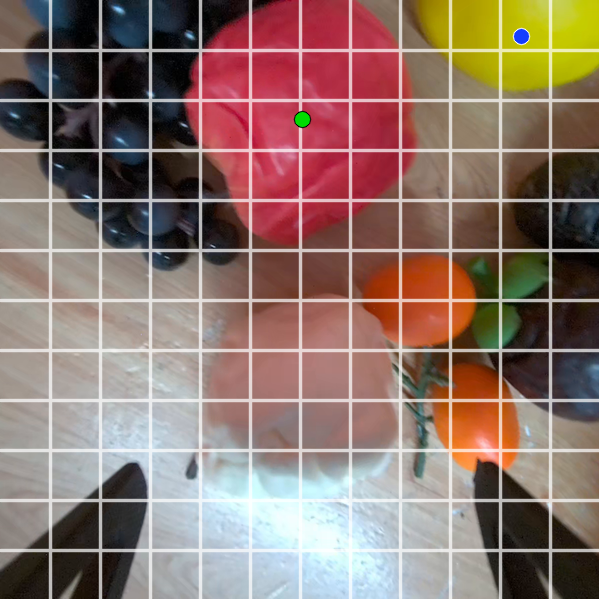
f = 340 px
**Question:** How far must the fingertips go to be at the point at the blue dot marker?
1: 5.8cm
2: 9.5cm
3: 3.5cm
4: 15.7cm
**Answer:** 4

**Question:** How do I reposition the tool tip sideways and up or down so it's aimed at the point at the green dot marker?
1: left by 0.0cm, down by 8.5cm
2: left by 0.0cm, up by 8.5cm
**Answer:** 2

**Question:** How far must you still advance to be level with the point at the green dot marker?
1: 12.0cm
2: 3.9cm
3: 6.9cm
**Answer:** 2

